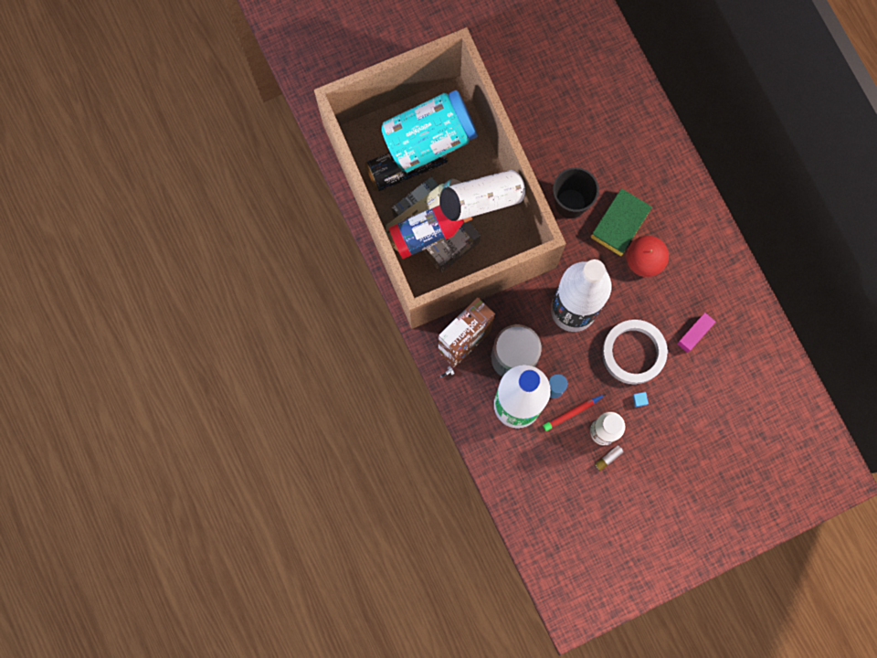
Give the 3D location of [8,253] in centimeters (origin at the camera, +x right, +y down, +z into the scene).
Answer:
(-98.1, -17.2, 307.6)

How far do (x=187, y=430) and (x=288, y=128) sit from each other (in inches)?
28.89

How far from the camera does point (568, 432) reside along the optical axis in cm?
218.2

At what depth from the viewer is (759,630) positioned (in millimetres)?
2934

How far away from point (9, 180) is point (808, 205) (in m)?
1.80

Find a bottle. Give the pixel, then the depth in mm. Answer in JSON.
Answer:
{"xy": [424, 231], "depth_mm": 2077}

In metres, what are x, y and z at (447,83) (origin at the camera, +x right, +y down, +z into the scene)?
(0.015, -0.415, 2.279)

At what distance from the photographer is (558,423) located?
2175 millimetres

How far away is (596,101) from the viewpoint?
227.7 centimetres

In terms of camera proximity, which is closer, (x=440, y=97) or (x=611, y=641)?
(x=440, y=97)

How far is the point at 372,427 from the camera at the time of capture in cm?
300.9

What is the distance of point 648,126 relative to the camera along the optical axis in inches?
89.34

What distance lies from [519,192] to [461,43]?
264 millimetres

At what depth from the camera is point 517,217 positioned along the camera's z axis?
224.0cm

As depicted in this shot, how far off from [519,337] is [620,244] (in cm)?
25.6

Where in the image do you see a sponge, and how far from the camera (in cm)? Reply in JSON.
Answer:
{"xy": [621, 222], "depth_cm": 221.4}

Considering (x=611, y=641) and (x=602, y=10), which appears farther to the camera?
(x=611, y=641)

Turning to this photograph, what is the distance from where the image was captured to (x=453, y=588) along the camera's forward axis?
9.676 ft

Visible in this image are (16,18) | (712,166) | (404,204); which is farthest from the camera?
(16,18)
